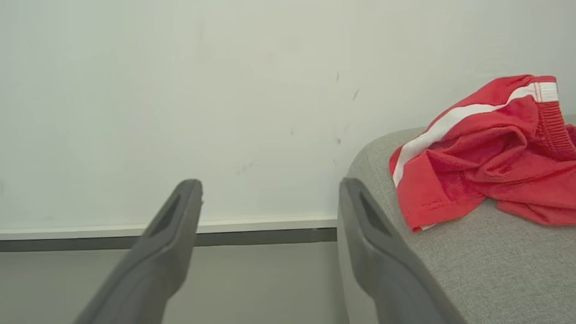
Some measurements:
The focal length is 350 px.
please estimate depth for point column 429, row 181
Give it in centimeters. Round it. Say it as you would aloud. thirty-four centimetres
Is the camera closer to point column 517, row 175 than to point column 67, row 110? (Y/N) Y
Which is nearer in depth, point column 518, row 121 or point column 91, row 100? point column 518, row 121
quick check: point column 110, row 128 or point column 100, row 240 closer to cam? point column 110, row 128
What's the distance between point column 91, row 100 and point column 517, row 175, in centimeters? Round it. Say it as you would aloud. seventy centimetres
